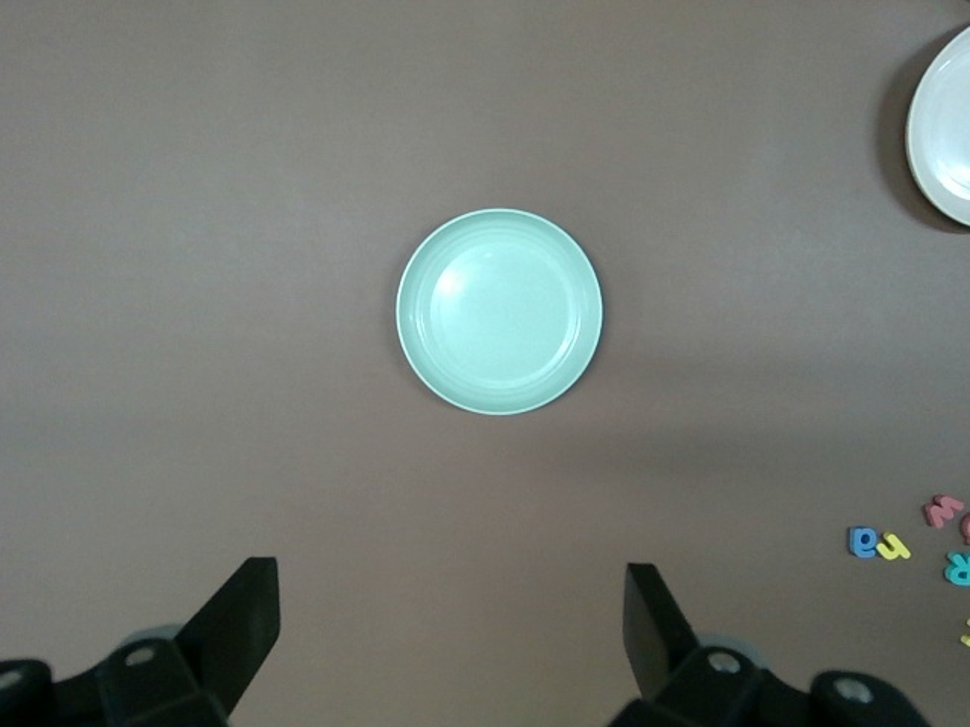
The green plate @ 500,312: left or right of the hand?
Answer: right
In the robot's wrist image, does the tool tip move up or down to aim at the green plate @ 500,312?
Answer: up
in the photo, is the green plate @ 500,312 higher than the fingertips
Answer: yes
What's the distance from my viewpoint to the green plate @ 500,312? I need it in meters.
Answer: 0.591 meters
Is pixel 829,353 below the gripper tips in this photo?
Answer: no
